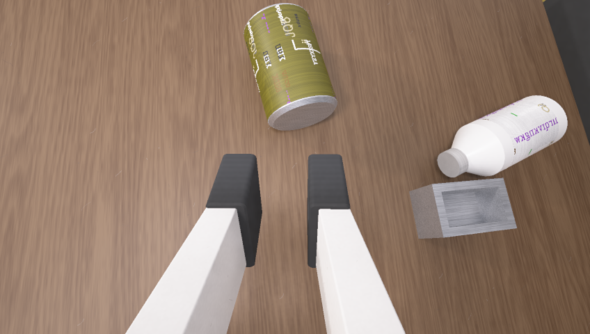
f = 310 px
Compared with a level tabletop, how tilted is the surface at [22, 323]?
0 degrees
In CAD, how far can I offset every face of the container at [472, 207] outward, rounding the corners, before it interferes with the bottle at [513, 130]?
5 mm
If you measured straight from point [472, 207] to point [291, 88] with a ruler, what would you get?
253 mm
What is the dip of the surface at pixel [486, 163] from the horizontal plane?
52 degrees
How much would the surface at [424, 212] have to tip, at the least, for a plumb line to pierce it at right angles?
90 degrees
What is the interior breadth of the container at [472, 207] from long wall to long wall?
36 mm
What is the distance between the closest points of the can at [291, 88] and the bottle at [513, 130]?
129 mm
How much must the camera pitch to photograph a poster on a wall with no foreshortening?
72 degrees
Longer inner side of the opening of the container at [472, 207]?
70 mm
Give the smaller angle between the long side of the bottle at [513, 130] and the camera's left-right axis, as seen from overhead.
25 degrees
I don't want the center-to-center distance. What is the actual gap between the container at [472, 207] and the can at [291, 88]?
126 mm
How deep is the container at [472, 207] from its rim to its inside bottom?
35 mm
